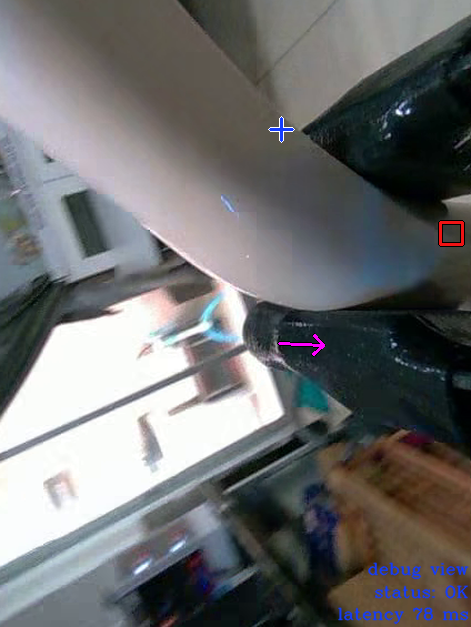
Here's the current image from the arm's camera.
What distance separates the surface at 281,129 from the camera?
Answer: 2.4 in.
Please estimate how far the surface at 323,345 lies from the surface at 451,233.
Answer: approx 1.1 in
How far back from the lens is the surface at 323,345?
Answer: Depth: 2.4 in.
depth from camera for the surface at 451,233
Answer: 2.7 in, roughly.
